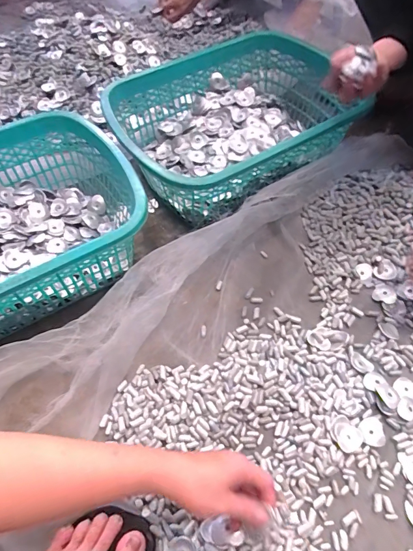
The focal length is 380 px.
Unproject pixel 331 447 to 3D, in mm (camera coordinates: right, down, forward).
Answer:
(163, 225, 493)

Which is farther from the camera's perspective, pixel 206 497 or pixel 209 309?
pixel 209 309

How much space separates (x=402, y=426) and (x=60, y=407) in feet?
1.537

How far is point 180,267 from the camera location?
0.601m

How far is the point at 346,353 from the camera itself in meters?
0.569

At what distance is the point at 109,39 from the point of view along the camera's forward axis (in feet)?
3.057

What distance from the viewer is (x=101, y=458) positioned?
334 mm

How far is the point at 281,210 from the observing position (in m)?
0.648

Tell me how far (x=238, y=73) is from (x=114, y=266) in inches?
20.97

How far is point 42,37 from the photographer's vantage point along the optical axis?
3.349 ft

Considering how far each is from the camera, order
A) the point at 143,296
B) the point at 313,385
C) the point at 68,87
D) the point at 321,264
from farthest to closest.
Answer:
the point at 68,87, the point at 321,264, the point at 143,296, the point at 313,385

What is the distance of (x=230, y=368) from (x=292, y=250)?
9.96 inches

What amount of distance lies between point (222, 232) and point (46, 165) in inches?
14.78

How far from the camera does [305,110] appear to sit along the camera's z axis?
2.787 feet

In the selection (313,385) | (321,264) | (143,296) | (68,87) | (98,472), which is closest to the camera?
(98,472)

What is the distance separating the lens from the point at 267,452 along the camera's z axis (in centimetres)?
50.4

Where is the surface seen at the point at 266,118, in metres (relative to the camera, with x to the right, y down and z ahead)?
(0.121, -0.319, 0.767)

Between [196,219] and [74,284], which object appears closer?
[74,284]

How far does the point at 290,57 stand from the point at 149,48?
386 millimetres

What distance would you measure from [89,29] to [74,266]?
71.1cm

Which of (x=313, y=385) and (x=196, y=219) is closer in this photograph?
(x=313, y=385)

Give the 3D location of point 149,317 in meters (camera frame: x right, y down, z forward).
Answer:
(-0.087, 0.064, 0.574)

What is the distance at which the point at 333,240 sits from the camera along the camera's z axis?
0.680 m
